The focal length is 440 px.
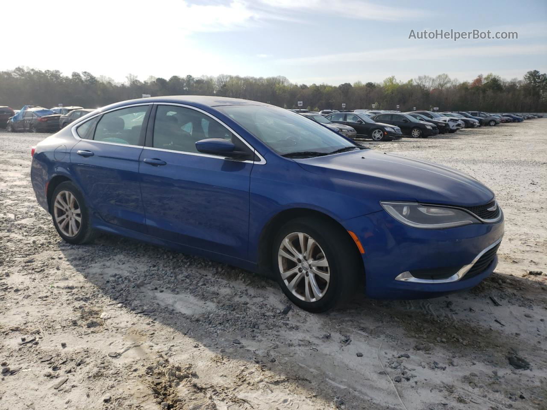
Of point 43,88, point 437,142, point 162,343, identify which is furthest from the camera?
point 43,88

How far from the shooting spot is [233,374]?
276cm

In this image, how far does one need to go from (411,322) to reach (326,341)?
75 cm

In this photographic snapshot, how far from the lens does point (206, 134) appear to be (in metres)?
4.09

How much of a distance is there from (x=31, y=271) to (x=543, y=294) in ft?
15.8

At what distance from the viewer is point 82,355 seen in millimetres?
2963

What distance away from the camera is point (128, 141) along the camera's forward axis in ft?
15.2

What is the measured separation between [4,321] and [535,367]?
3800 mm

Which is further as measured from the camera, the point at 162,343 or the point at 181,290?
the point at 181,290

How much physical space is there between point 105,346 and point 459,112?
56.4 m

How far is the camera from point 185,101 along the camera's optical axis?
438 centimetres

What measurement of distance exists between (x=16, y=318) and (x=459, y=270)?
3.39 metres

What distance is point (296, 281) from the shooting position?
141 inches

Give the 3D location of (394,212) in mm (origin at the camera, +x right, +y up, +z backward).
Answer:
(845, -49, -3096)

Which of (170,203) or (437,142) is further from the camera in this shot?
(437,142)

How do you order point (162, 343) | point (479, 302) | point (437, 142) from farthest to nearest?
1. point (437, 142)
2. point (479, 302)
3. point (162, 343)

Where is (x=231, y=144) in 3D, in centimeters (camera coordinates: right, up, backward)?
(-35, 51, -371)

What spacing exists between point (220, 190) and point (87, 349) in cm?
158

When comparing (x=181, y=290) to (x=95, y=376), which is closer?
(x=95, y=376)

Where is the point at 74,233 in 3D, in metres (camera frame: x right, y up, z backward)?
(-2.31, -0.33, -5.15)

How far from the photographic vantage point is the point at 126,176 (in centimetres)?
448

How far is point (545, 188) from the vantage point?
8742mm

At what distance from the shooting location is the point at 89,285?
13.5 ft
